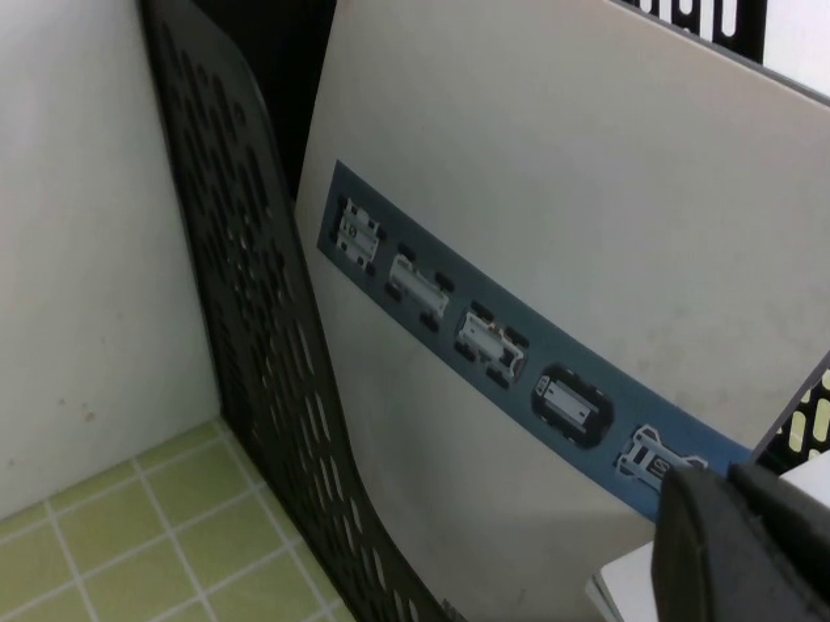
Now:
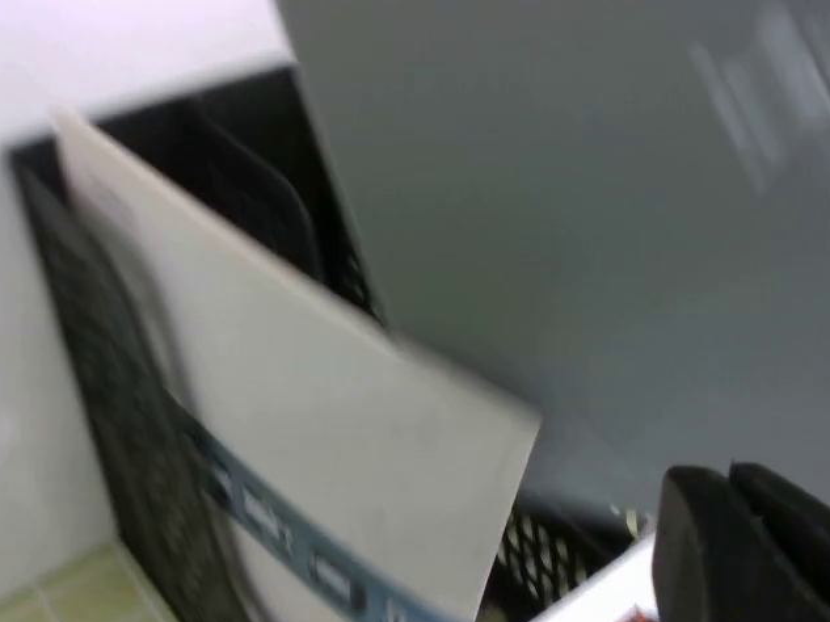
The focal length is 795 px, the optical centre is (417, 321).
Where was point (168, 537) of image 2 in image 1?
[278, 410]
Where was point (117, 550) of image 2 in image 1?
[219, 429]
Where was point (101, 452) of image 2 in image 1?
[207, 319]
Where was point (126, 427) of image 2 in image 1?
[239, 282]
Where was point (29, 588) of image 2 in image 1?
[129, 461]
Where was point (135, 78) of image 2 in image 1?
out of view
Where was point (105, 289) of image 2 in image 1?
[226, 97]
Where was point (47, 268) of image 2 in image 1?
[158, 91]
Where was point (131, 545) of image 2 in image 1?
[234, 423]
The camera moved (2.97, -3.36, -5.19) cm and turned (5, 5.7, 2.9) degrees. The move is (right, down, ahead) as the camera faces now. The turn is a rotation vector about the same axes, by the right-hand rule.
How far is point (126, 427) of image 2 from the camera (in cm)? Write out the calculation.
In image 1: (239, 282)
Lens distortion: small
Without the rotation = (239, 282) rotated by (-5, -5.7, -2.9) degrees = (154, 363)
Parallax in y = 363 - 427 = -64 px
Pixels from centre = 363 - 321 = 42 px
Depth = (focal length * move down - pixels from centre * move ahead) / parallax = (795 * (-3.36) - 42 * (-5.19)) / (-64) = (-2671.2 - (-217.98)) / (-64) = -2453.22 / (-64) = 38.3 cm
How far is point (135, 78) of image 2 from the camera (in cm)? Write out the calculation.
In image 1: out of view, so can't triangulate
Depth by eye ~ 36.9 cm
